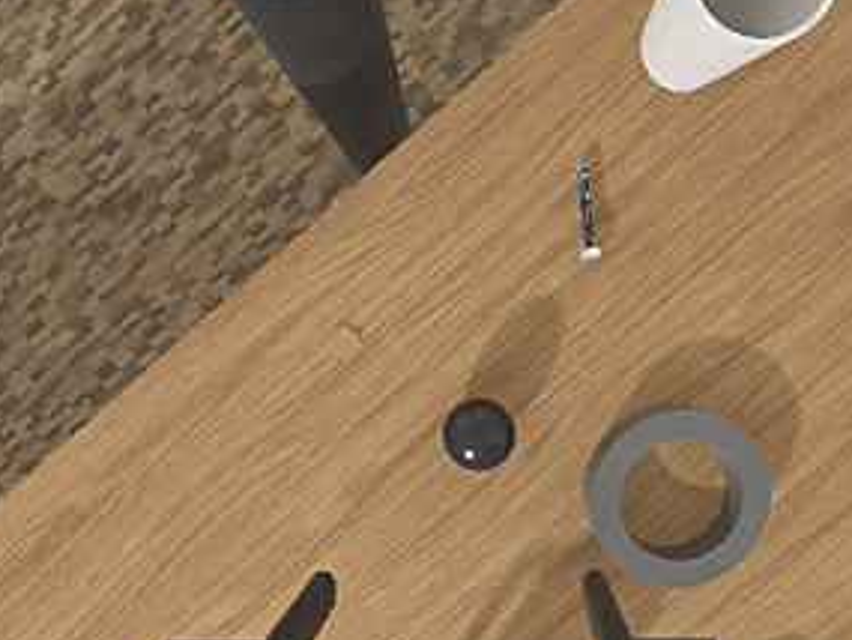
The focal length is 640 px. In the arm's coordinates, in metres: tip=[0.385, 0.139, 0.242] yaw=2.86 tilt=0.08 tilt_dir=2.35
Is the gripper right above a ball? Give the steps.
Ball: pixel (479, 435)
Where the gripper would land: (454, 432)
Error right in the picture ≈ 0.013 m
Error up in the picture ≈ -0.001 m
Picture right, in the arm's axes = (cos(yaw), sin(yaw)) = (cos(2.86), sin(2.86)) = (-0.961, 0.278)
Picture up, in the arm's axes = (-sin(yaw), cos(yaw)) = (-0.278, -0.961)
Move = error right × picture right + error up × picture up = 0.013 × (-0.961, 0.278) + (-0.001) × (-0.278, -0.961) = (-0.012, 0.005) m
New position = tip + move = (0.385, 0.139) + (-0.012, 0.005) = (0.373, 0.144) m
Length of the move = √((-0.012)² + 0.005²) = 0.013 m
Lined up (within 0.02 m)? 0.013 < 0.02, so yes
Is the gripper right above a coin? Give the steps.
Coin: pixel (345, 342)
Where the gripper would land: (454, 432)
Error right in the picture ≈ -0.064 m
Error up in the picture ≈ 0.048 m
Picture right, in the arm's axes = (cos(yaw), sin(yaw)) = (cos(2.86), sin(2.86)) = (-0.961, 0.278)
Picture up, in the arm's axes = (-sin(yaw), cos(yaw)) = (-0.278, -0.961)
Move = error right × picture right + error up × picture up = -0.064 × (-0.961, 0.278) + 0.048 × (-0.278, -0.961) = (0.048, -0.064) m
New position = tip + move = (0.385, 0.139) + (0.048, -0.064) = (0.433, 0.075) m
Length of the move = √(0.048² + (-0.064)²) = 0.080 m
Lined up (within 0.02 m)? 0.080 ≥ 0.02, so no
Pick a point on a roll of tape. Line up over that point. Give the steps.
Roll of tape: pixel (710, 542)
Where the gripper would land: (454, 432)
Error right in the picture ≈ 0.158 m
Error up in the picture ≈ -0.077 m
Picture right, in the arm's axes = (cos(yaw), sin(yaw)) = (cos(2.86), sin(2.86)) = (-0.961, 0.278)
Picture up, in the arm's axes = (-sin(yaw), cos(yaw)) = (-0.278, -0.961)
Move = error right × picture right + error up × picture up = 0.158 × (-0.961, 0.278) + (-0.077) × (-0.278, -0.961) = (-0.130, 0.118) m
New position = tip + move = (0.385, 0.139) + (-0.130, 0.118) = (0.255, 0.257) m
Length of the move = √((-0.130)² + 0.118²) = 0.176 m
Lined up before the move (within 0.02 m)? 0.176 ≥ 0.02, so no
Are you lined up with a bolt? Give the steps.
Bolt: pixel (587, 216)
Where the gripper would land: (454, 432)
Error right in the picture ≈ 0.078 m
Error up in the picture ≈ 0.120 m
Picture right, in the arm's axes = (cos(yaw), sin(yaw)) = (cos(2.86), sin(2.86)) = (-0.961, 0.278)
Picture up, in the arm's axes = (-sin(yaw), cos(yaw)) = (-0.278, -0.961)
Move = error right × picture right + error up × picture up = 0.078 × (-0.961, 0.278) + 0.120 × (-0.278, -0.961) = (-0.108, -0.094) m
New position = tip + move = (0.385, 0.139) + (-0.108, -0.094) = (0.277, 0.045) m
Length of the move = √((-0.108)² + (-0.094)²) = 0.143 m
Lined up (within 0.02 m)? 0.143 ≥ 0.02, so no
